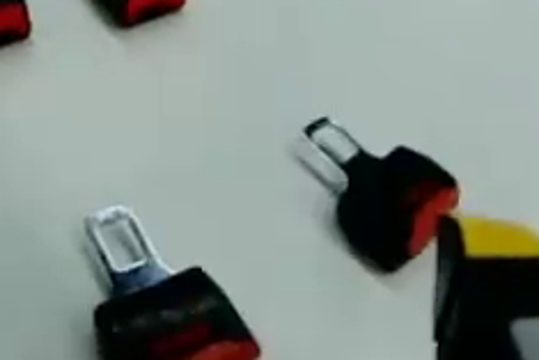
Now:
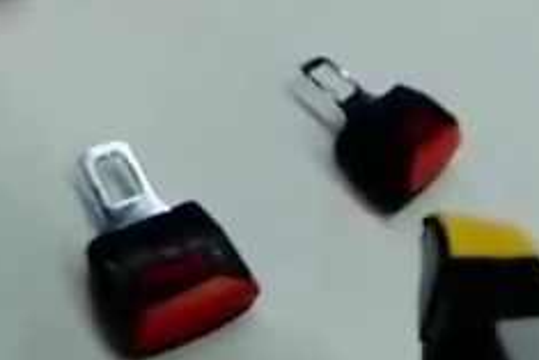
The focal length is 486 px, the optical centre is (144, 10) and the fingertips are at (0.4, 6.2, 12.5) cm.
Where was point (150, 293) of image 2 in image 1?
[155, 354]
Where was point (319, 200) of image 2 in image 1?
[321, 263]
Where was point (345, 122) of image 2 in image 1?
[347, 184]
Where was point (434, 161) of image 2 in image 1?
[432, 222]
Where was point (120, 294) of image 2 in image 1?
[126, 355]
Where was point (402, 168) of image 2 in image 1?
[401, 231]
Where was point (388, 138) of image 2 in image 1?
[389, 201]
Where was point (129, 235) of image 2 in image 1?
[136, 299]
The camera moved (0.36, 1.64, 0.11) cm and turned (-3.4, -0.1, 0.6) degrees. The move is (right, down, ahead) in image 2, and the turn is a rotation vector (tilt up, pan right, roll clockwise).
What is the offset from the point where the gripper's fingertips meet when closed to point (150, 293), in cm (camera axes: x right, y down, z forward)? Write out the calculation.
Match in image 1: (155, 354)
Lens distortion: too large to triangulate
Depth by eye ≈ 13.3 cm
Right of the camera ≈ 0.2 cm
Down from the camera ≈ 8.8 cm
From the fingertips = (right, down, depth) − fingertips = (0.2, 8.8, 13.3) − (0.4, 6.2, 12.5) = (-0.2, 2.6, 0.8) cm
Would closing now pinch that exact spot? no
